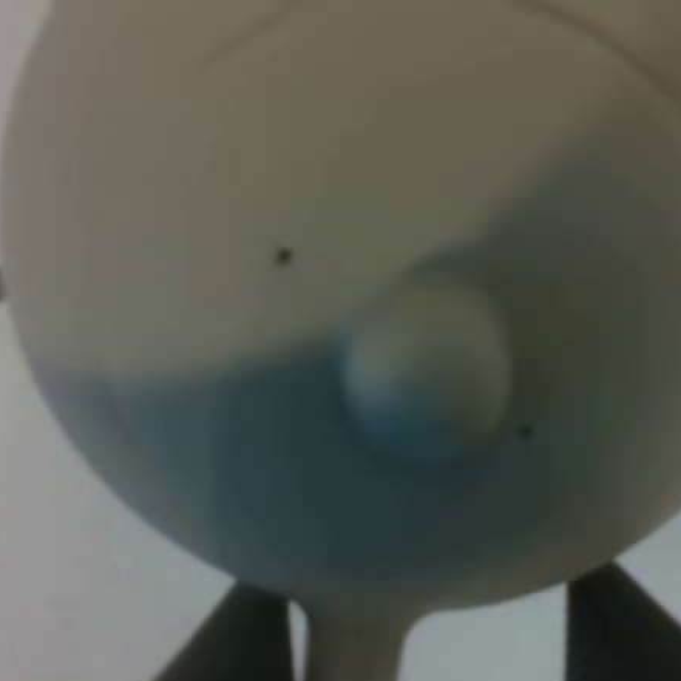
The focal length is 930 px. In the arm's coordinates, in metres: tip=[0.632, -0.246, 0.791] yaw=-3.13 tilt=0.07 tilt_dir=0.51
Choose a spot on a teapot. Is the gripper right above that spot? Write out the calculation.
Teapot: pixel (389, 309)
Spot straight below the gripper: (427, 432)
Error right in the picture ≈ -0.003 m
Error up in the picture ≈ 0.049 m
Picture right, in the arm's axes = (cos(yaw), sin(yaw)) = (cos(-3.13), sin(-3.13)) = (-1.000, -0.012)
Picture up, in the arm's axes = (-sin(yaw), cos(yaw)) = (0.012, -1.000)
Move = error right × picture right + error up × picture up = -0.003 × (-1.000, -0.012) + 0.049 × (0.012, -1.000) = (0.004, -0.049) m
Goal = tip + move = (0.632, -0.246) + (0.004, -0.049) = (0.636, -0.295) m
Distance to move = √(0.004² + (-0.049)²) = 0.049 m
Lined up (within 0.02 m)? 0.049 ≥ 0.02, so no
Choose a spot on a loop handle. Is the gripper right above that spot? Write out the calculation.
Loop handle: pixel (351, 680)
Spot straight below the gripper: (427, 432)
Error right in the picture ≈ -0.008 m
Error up in the picture ≈ 0.002 m
Picture right, in the arm's axes = (cos(yaw), sin(yaw)) = (cos(-3.13), sin(-3.13)) = (-1.000, -0.012)
Picture up, in the arm's axes = (-sin(yaw), cos(yaw)) = (0.012, -1.000)
Move = error right × picture right + error up × picture up = -0.008 × (-1.000, -0.012) + 0.002 × (0.012, -1.000) = (0.008, -0.002) m
Goal = tip + move = (0.632, -0.246) + (0.008, -0.002) = (0.640, -0.248) m
Distance to move = √(0.008² + (-0.002)²) = 0.008 m
Lined up (within 0.02 m)? 0.008 < 0.02, so yes
